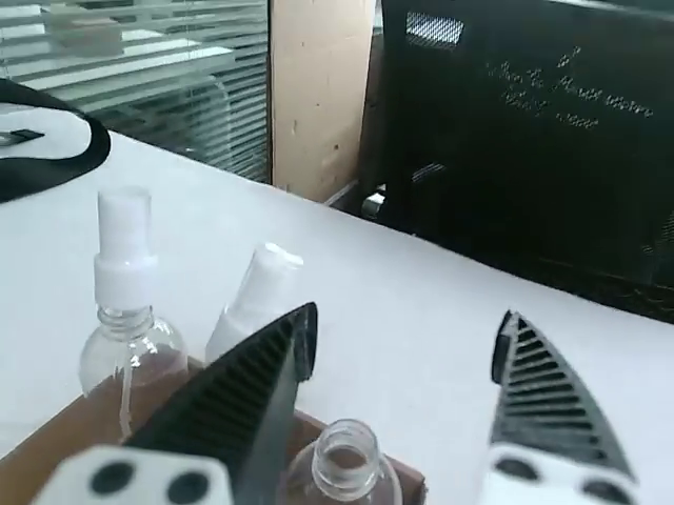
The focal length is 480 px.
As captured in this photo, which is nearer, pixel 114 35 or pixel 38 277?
pixel 38 277

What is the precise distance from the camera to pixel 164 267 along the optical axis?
39.7 cm

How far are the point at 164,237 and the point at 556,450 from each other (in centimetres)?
40.2

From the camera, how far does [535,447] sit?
0.260 ft

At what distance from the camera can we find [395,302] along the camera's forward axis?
374mm

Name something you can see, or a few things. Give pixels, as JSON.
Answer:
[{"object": "uncapped bottle", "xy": [343, 469]}]

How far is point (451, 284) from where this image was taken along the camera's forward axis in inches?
15.62

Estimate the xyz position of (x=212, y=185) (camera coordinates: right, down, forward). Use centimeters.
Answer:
(-12.8, -6.6, 51.9)

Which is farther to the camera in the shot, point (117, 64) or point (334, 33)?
point (334, 33)

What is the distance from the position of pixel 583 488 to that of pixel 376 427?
0.728 feet

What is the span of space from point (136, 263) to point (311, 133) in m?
0.99

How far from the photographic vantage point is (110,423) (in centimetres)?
20.0

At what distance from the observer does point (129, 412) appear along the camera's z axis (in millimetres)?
195

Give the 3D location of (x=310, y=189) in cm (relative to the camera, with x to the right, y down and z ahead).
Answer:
(-5.2, -14.4, 120.5)

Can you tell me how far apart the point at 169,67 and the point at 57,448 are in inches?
29.79

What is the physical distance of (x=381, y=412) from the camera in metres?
0.29

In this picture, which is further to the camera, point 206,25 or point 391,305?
point 206,25

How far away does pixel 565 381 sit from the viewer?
3.90 inches
